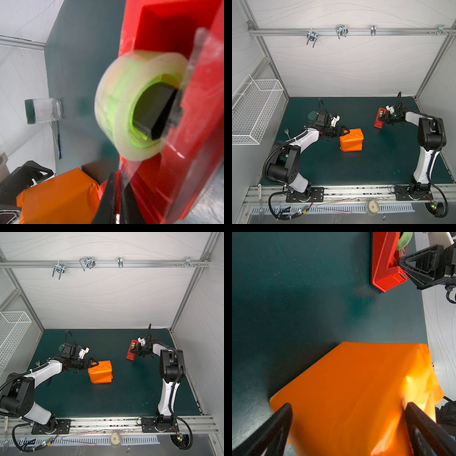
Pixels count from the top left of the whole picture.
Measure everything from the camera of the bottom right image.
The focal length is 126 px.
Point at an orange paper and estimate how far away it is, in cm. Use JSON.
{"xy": [345, 387], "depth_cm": 11.6}
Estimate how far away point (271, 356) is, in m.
0.15
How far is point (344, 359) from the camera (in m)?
0.16
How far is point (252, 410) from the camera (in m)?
0.13
